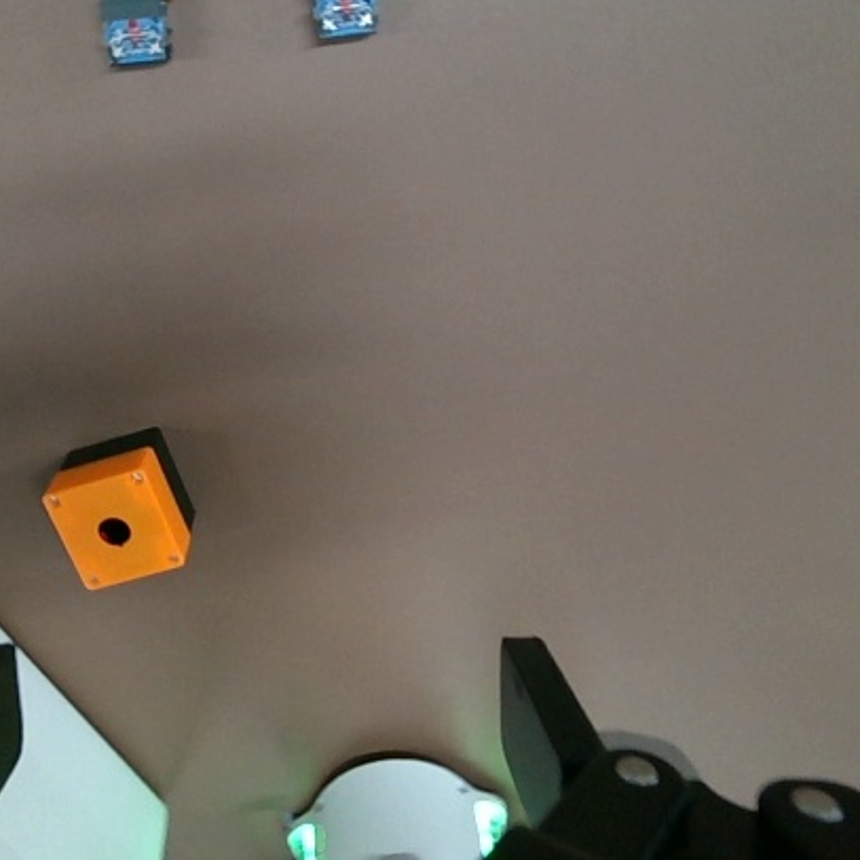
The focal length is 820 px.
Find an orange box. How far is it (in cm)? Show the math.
Position in the image: (121, 510)
Endpoints: (98, 444), (141, 575)
Apparent size = √((141 - 98)² + (575 - 444)²) = 138 px
Physical size ≈ 9.5 cm
Depth = focal length × physical size / apparent size = 820 × 9.5 / 138 = 56.4 cm
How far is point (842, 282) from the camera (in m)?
0.545
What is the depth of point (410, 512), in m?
0.609
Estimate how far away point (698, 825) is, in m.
0.099
